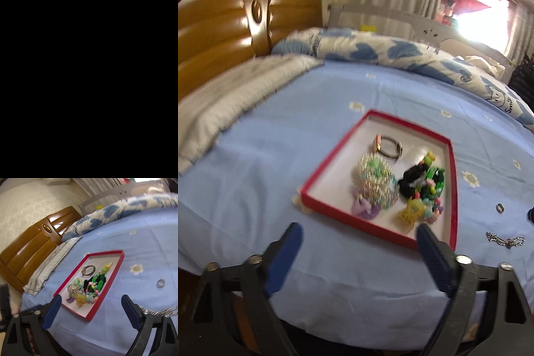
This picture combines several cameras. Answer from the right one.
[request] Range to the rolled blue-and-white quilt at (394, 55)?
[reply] ~73.2 cm
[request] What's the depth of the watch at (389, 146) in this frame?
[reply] ~34.6 cm
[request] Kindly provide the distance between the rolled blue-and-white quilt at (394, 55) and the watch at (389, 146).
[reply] ~73.5 cm
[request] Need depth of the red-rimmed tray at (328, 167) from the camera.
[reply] ~27.6 cm
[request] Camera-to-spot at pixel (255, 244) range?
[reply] ~18.0 cm
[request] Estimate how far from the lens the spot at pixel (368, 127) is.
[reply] ~38.4 cm
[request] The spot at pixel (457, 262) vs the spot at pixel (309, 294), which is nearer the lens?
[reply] The spot at pixel (457, 262)
